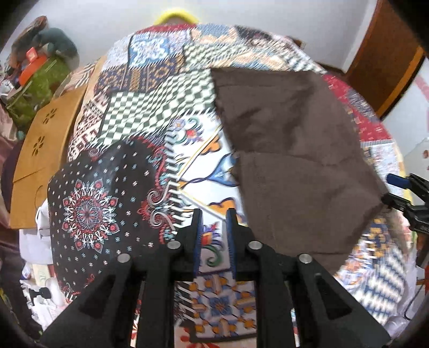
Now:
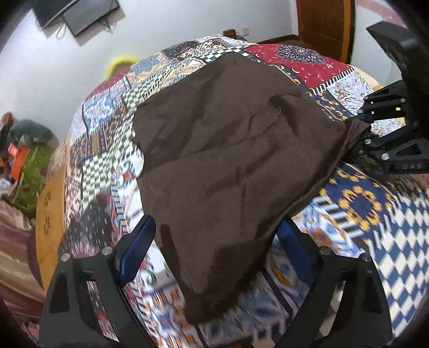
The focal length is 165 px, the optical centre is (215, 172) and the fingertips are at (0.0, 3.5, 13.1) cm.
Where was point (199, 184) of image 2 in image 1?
[304, 189]
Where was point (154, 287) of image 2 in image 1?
[216, 268]
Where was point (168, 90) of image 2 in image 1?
[255, 74]
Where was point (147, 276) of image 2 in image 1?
[211, 255]
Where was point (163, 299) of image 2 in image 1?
[224, 282]
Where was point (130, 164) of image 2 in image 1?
[198, 123]
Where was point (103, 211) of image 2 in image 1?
[144, 160]
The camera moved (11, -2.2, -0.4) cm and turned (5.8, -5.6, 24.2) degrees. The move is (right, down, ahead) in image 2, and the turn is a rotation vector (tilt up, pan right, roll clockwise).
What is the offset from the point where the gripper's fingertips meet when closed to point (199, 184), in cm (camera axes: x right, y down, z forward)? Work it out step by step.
In image 1: (304, 189)
Lens distortion: large, but it has little effect on this depth
Without the rotation = (304, 189) rotated by (-5.8, 5.6, -24.2) degrees = (329, 163)
Shift in x = 329 − 199 = 130 px
Pixels from centre = 329 − 215 = 114 px
Depth = (focal length × move right − pixels from centre × move ahead) ÷ shift = (165 × 11 − 114 × (-0.4)) ÷ 130 = (1815 − (-45.6)) ÷ 130 = 1860.6 ÷ 130 = 14.3 cm
Right of the camera = (x − centre x) × depth ÷ focal length = (199 − 215) × 14.3 ÷ 165 = -1.4 cm
Down from the camera = (y − centre y) × depth ÷ focal length = (184 − 172) × 14.3 ÷ 165 = 1.0 cm
Offset = (right, down, depth) − fingertips = (-1.4, 1.0, 14.3) − (0.0, 3.5, 13.1) = (-1.4, -2.5, 1.2) cm
Between the fingers? no
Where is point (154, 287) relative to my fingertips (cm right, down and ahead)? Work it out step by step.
In image 1: (216, 268)
Lens distortion: too large to triangulate
Depth by eye ≈ 12.3 cm
Right of the camera ≈ -5.9 cm
Down from the camera ≈ 11.1 cm
Offset = (right, down, depth) − fingertips = (-5.9, 11.1, 12.3) − (0.0, 3.5, 13.1) = (-5.9, 7.6, -0.8) cm
Between the fingers? no
